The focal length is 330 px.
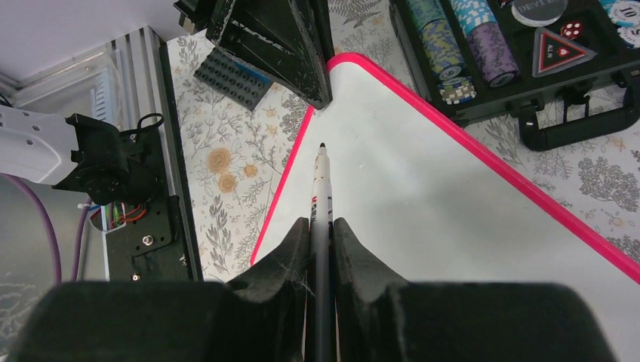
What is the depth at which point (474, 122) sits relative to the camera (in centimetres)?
41.9

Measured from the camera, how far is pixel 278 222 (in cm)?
33.0

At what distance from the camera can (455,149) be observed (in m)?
0.180

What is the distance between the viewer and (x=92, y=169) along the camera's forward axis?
36.5 cm

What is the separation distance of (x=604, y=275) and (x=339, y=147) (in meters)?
0.164

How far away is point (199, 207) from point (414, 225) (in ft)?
1.164

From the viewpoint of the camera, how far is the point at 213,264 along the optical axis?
447 mm

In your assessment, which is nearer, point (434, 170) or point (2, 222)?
point (434, 170)

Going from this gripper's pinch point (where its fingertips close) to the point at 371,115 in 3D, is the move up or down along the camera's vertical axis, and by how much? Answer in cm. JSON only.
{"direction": "up", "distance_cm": 6.3}

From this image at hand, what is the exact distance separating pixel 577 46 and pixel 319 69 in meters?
0.354

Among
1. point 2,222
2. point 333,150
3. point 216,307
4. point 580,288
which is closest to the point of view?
point 216,307

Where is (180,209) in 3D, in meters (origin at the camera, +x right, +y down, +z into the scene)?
(-0.210, 0.036, 0.479)

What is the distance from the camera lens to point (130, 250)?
0.470 m

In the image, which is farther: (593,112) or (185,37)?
(185,37)

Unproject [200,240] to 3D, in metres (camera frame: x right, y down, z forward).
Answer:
(-0.173, 0.079, 0.460)

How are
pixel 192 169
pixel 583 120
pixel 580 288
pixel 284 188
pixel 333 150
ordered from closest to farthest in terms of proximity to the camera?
pixel 580 288 < pixel 333 150 < pixel 284 188 < pixel 583 120 < pixel 192 169

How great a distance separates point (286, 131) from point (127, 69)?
33.6 centimetres

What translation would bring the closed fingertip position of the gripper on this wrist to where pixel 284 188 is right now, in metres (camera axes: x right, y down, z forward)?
(-0.034, -0.015, 0.152)

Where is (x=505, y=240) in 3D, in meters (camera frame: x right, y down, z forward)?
(0.100, 0.030, 0.177)

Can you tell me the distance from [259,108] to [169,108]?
16.1cm

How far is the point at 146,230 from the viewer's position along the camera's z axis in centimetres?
47.0

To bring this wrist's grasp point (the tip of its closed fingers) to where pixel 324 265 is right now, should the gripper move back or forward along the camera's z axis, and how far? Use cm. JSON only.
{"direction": "back", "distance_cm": 3.5}

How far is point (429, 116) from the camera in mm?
184

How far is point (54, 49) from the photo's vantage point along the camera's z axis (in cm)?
58.9

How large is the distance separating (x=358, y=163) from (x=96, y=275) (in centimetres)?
45.9

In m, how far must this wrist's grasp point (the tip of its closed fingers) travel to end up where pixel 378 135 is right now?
0.088

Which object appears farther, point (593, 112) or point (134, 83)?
point (134, 83)
